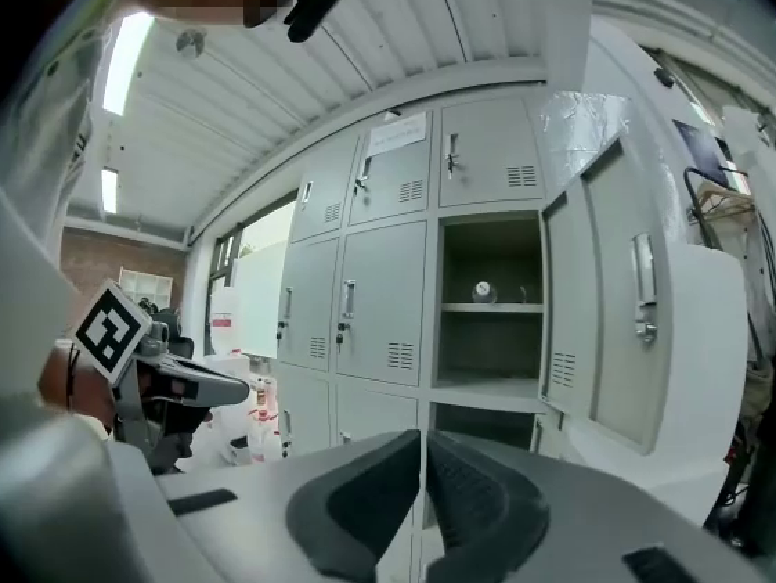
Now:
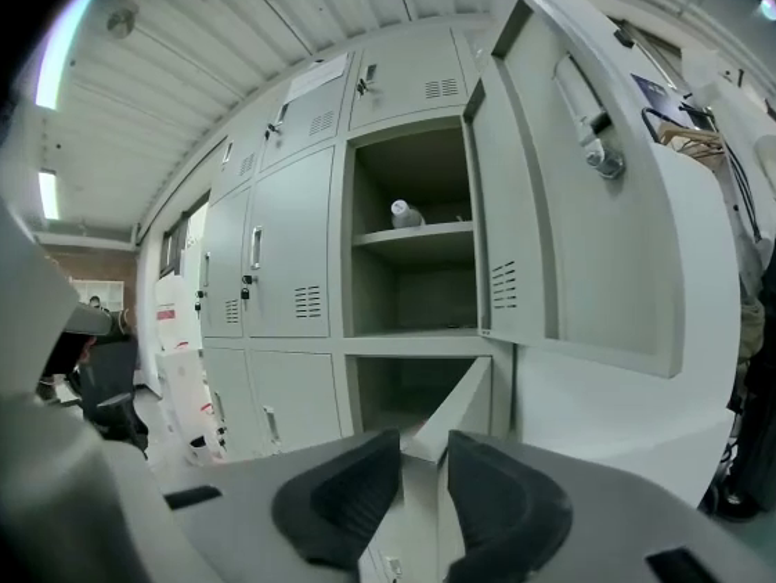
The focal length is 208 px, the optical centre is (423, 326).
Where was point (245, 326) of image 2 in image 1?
[332, 362]
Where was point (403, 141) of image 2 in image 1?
[485, 224]
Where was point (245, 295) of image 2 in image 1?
[339, 340]
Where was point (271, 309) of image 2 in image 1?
[363, 355]
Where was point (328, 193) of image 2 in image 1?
[422, 266]
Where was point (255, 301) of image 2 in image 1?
[347, 345]
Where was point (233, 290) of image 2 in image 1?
[320, 329]
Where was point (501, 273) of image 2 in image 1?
[561, 359]
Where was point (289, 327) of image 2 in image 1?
[380, 372]
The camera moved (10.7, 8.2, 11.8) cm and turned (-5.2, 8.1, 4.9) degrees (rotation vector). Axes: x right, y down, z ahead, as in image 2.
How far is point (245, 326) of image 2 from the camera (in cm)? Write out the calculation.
In image 1: (332, 362)
Lens distortion: too large to triangulate
Depth by eye: about 43.4 cm
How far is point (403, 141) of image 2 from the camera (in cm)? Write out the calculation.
In image 1: (485, 224)
Lens distortion: too large to triangulate
Depth by eye: about 36.2 cm
